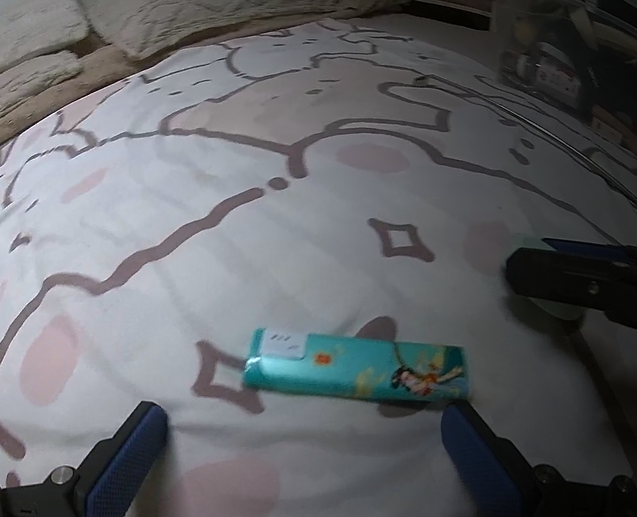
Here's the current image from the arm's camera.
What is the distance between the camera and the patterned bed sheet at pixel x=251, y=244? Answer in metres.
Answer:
0.155 m
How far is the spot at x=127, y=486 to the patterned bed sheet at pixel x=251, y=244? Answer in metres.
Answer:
0.116 m
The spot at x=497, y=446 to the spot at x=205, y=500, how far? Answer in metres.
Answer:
0.088 m
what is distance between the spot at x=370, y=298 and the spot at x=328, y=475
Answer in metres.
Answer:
0.070 m
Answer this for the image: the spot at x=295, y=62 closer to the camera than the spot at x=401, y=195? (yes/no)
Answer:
no
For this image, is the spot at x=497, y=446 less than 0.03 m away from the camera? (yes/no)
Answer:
no
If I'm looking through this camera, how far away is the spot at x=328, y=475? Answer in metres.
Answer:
0.084 m
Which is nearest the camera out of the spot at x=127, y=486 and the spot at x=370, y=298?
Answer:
the spot at x=127, y=486
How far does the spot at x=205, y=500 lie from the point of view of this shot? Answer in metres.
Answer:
0.076 m
